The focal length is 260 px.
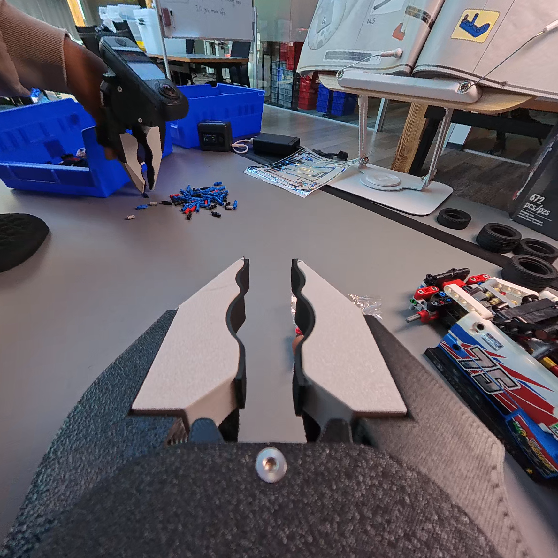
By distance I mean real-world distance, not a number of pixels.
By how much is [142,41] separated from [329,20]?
4535mm

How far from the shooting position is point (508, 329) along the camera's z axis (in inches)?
7.30

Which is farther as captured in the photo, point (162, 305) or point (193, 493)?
point (162, 305)

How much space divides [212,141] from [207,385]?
676 millimetres

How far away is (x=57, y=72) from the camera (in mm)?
310

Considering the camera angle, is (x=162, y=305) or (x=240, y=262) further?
(x=162, y=305)

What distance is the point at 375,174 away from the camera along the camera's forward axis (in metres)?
0.518

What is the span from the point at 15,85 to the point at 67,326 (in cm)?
30.0

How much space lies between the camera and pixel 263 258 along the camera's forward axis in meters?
0.323

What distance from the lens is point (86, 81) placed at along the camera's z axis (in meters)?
0.325

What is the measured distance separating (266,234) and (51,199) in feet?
1.222

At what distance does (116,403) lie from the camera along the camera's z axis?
6.2cm

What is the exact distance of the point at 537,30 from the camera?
286mm

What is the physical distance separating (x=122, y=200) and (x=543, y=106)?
5.249ft

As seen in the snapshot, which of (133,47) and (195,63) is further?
(195,63)

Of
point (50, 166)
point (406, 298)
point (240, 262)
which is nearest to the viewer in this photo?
point (240, 262)

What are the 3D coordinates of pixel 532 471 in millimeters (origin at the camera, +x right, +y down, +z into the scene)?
(157, 120, 160)

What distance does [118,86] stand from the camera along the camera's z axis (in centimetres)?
32.3

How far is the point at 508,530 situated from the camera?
4.5cm

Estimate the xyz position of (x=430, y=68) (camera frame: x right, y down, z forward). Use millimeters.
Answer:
(188, -260, 331)

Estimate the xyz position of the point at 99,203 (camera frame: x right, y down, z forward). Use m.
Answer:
(-0.296, -0.123, 0.418)

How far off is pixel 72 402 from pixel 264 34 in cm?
608.4

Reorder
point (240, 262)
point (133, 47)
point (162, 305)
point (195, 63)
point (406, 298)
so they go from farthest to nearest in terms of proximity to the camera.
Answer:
point (195, 63) > point (133, 47) > point (406, 298) > point (162, 305) > point (240, 262)
